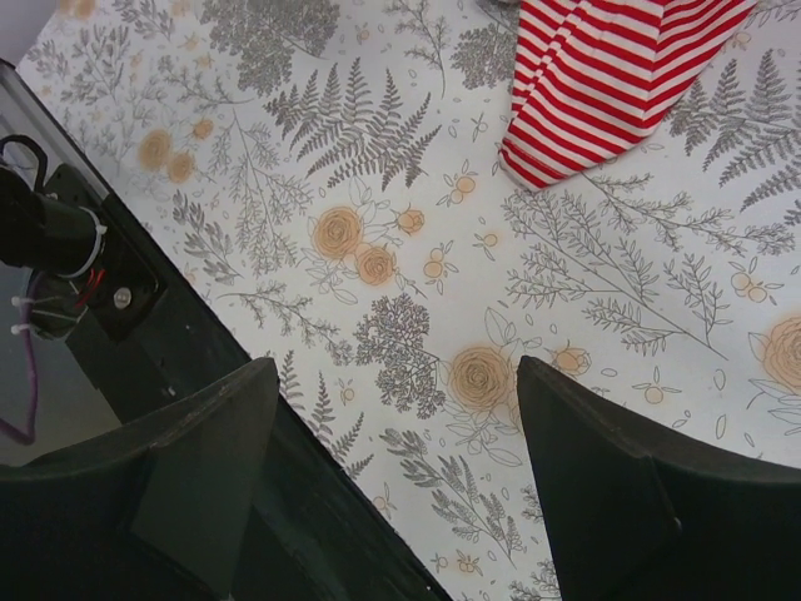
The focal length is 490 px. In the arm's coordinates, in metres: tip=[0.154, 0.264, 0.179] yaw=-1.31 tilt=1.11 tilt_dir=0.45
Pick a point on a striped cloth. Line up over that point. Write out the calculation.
Striped cloth: pixel (605, 65)
Going straight down, the gripper lands at: (499, 388)
Gap right in the image ≈ 0.075 m
Gap up in the image ≈ 0.179 m
Image right, in the arm's axes = (cos(yaw), sin(yaw)) = (cos(-1.31), sin(-1.31)) = (0.258, -0.966)
Image up, in the arm's axes = (-sin(yaw), cos(yaw)) = (0.966, 0.258)
Move = gap right × image right + gap up × image up = 0.075 × (0.258, -0.966) + 0.179 × (0.966, 0.258) = (0.192, -0.026) m
Goal = tip + move = (0.154, 0.264) + (0.192, -0.026) = (0.346, 0.238) m
Distance to move = √(0.192² + (-0.026)²) = 0.194 m
Lined up to begin with (within 0.02 m)? 0.194 ≥ 0.02, so no
